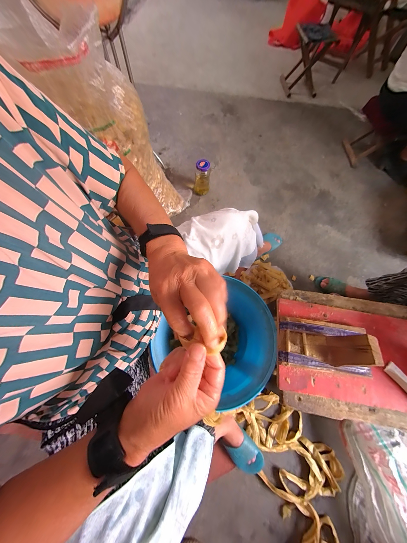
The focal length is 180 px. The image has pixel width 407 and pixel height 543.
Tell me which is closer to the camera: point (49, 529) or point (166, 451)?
point (49, 529)

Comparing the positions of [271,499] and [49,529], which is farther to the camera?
[271,499]

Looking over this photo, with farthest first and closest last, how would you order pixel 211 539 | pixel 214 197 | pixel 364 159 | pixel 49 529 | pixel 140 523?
pixel 364 159 → pixel 214 197 → pixel 211 539 → pixel 140 523 → pixel 49 529

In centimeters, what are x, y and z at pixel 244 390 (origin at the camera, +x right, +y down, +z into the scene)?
(9.6, 27.7, 41.1)

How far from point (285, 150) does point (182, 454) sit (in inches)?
63.63

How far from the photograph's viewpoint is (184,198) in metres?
1.031

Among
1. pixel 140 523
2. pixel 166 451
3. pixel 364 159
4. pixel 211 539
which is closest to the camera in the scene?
pixel 140 523

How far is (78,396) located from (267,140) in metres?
1.657

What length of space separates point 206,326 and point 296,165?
143.2cm

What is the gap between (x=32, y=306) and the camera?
7.32 inches

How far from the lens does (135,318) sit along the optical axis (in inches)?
13.44

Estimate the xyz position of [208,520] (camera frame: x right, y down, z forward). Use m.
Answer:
(0.015, 0.759, 0.537)

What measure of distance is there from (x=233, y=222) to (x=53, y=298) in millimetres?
383

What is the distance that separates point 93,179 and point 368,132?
172.2 cm

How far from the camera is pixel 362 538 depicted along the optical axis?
0.544 metres

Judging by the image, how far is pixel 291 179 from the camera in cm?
107.9

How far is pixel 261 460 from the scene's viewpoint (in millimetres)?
589

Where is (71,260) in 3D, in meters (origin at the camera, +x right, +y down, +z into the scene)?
(-0.155, -0.013, 0.207)

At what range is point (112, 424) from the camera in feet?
0.648

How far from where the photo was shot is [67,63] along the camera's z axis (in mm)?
336

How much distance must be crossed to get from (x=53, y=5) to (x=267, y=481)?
5.713ft

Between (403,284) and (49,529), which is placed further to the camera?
(403,284)

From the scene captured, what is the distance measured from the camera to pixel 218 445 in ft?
1.958
